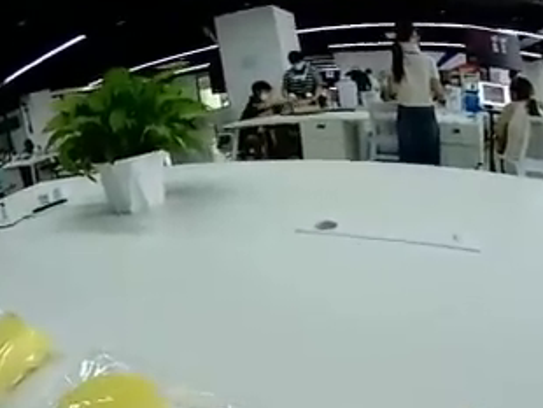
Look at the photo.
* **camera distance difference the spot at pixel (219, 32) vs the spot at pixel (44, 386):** 215.2 inches.
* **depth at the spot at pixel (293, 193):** 31.9 inches.
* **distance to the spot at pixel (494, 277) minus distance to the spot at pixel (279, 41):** -203.7 inches.
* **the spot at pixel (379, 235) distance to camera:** 21.5 inches.
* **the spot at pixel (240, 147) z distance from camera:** 166.4 inches.
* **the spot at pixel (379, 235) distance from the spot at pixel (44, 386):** 19.0 inches.
